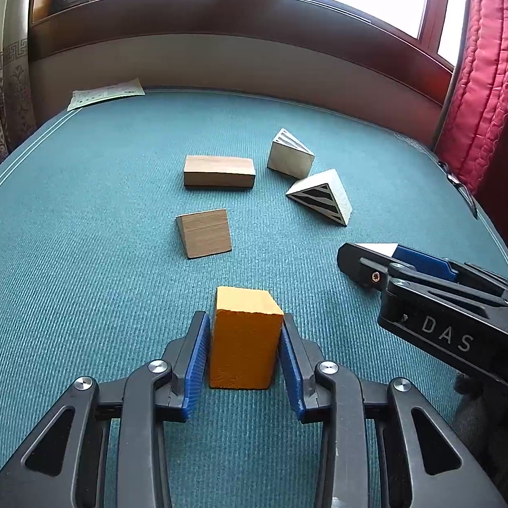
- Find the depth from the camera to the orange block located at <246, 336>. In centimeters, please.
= 10.6
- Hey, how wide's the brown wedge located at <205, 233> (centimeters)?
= 3.1
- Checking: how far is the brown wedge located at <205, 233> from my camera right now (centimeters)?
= 15.6
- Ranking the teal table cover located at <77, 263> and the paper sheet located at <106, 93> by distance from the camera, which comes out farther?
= paper sheet
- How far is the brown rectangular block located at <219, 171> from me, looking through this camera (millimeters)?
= 197
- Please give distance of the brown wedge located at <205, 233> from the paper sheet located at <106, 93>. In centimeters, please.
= 41.3
